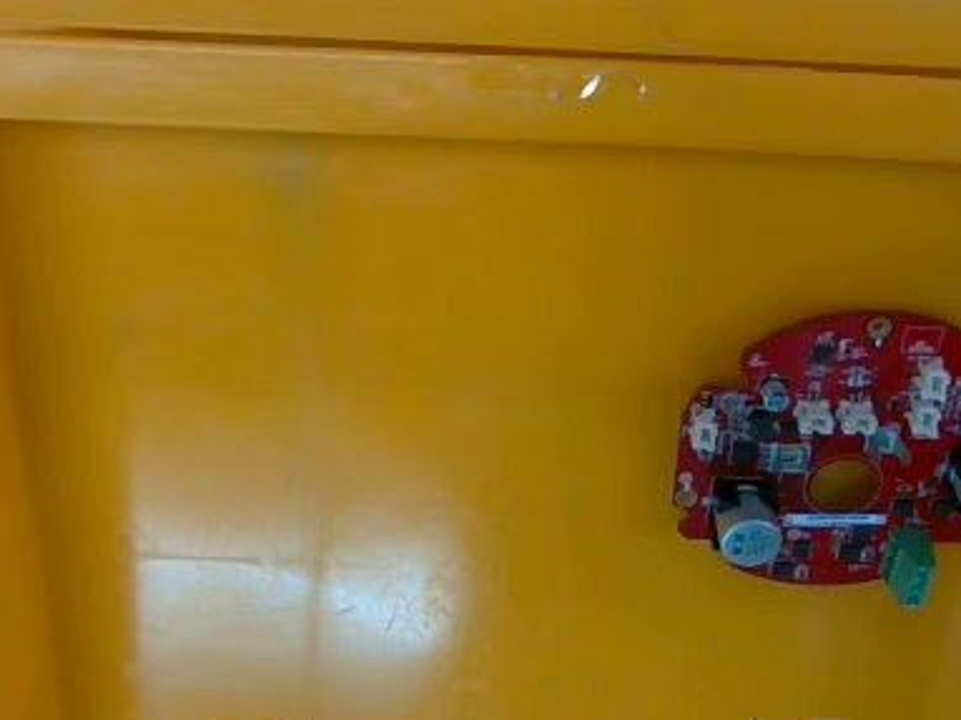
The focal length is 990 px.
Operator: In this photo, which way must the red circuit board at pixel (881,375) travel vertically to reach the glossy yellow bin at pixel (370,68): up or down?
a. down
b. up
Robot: b.
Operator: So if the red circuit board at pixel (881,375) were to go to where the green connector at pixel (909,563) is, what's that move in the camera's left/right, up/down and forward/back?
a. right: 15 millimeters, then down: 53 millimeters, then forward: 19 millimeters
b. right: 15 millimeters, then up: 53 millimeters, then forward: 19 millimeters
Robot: a.
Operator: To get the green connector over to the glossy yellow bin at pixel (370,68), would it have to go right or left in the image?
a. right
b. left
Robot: b.
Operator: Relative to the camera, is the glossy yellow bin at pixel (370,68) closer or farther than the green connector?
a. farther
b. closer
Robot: b.
